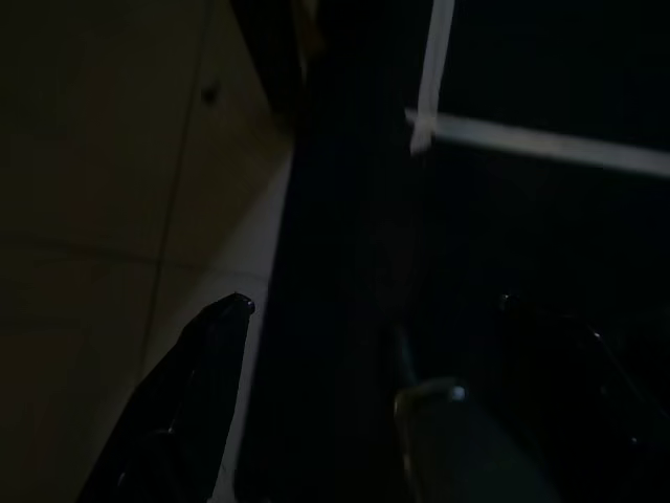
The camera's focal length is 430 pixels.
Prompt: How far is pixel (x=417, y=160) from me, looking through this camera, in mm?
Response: Roughly 654 mm.

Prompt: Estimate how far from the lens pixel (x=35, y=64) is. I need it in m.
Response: I'd say 0.776 m.

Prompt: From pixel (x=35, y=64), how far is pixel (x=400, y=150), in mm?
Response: Looks like 700 mm.

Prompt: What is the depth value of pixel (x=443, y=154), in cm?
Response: 65.9 cm.

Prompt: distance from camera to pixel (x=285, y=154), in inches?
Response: It's about 25.4 in away.

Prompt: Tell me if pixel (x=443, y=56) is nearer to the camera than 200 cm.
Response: yes

